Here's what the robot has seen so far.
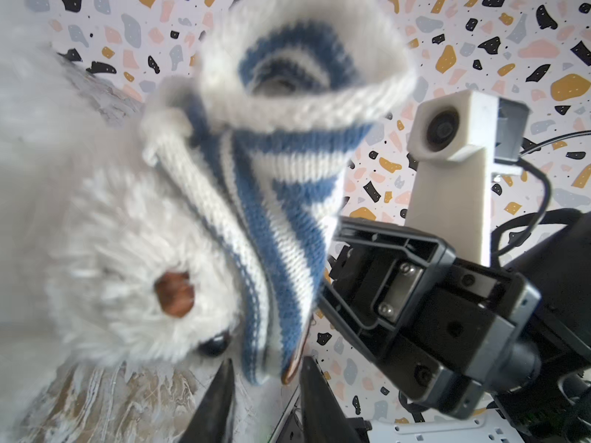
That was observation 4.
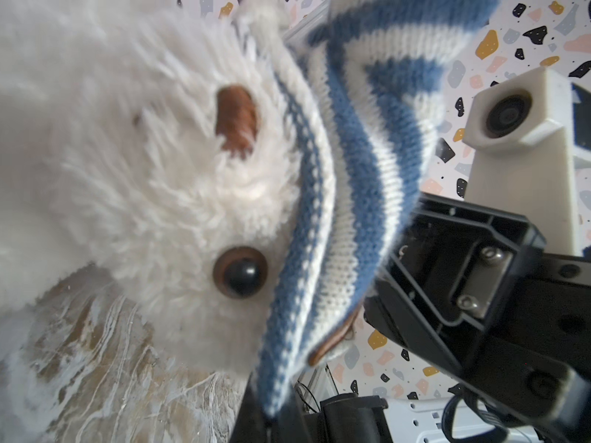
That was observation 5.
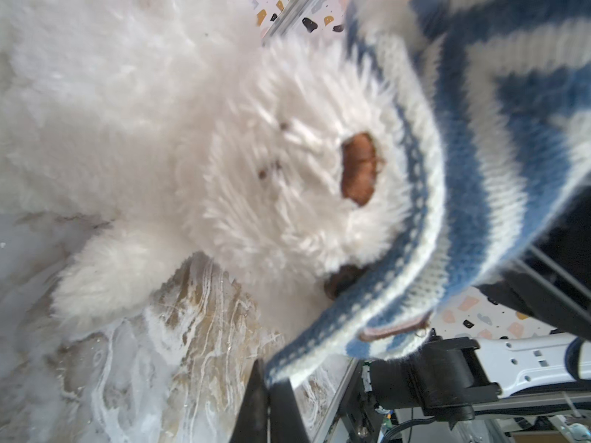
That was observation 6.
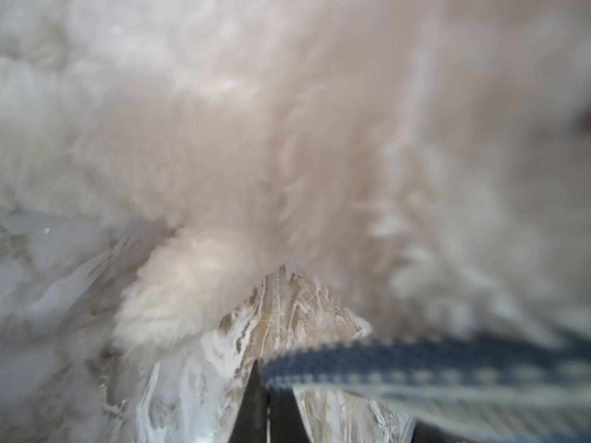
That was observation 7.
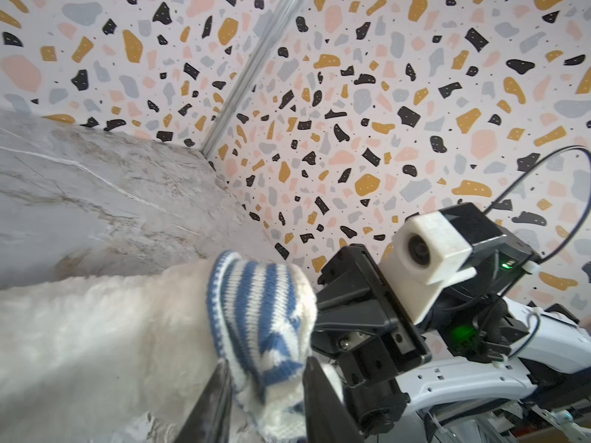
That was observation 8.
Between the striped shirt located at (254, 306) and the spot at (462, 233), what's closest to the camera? The striped shirt located at (254, 306) is closer.
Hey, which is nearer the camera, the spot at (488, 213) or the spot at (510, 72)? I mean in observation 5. The spot at (488, 213).
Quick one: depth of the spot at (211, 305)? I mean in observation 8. The depth is 13.0 centimeters.
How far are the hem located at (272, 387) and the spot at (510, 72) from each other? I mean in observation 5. Straight line: 86.2 centimeters.
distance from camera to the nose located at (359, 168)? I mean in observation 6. It's 5.6 centimeters away.
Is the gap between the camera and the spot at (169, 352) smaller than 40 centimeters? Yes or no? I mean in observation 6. yes
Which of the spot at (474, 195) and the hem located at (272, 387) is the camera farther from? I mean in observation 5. The spot at (474, 195) is further away.
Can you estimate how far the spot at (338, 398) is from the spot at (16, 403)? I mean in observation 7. ~22.4 centimeters
